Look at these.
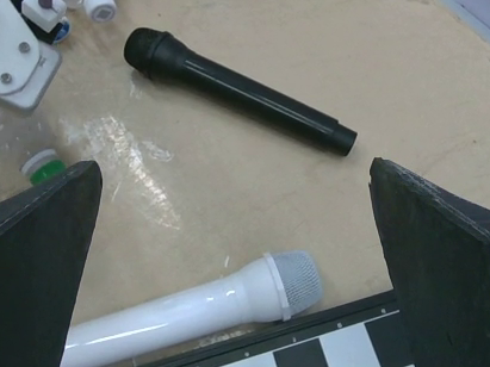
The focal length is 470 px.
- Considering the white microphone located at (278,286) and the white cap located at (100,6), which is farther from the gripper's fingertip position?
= white cap
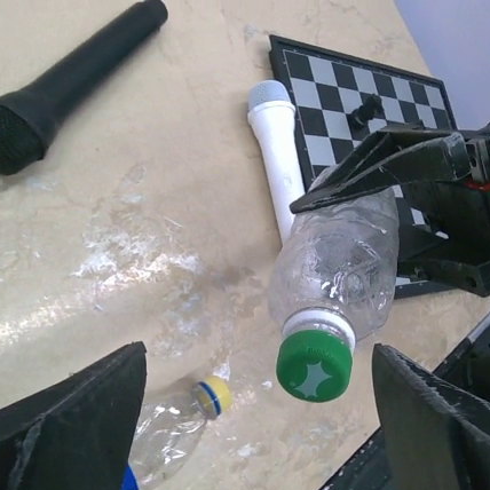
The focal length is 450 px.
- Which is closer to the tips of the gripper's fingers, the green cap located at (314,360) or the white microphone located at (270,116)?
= green cap
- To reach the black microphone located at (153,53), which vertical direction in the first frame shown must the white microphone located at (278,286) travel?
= up
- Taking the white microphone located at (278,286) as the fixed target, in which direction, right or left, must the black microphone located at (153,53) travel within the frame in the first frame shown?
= right
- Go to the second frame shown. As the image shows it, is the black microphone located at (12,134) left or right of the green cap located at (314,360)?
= left
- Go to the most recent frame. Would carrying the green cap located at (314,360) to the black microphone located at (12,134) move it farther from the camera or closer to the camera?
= farther
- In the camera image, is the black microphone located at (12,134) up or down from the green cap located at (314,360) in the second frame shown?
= up
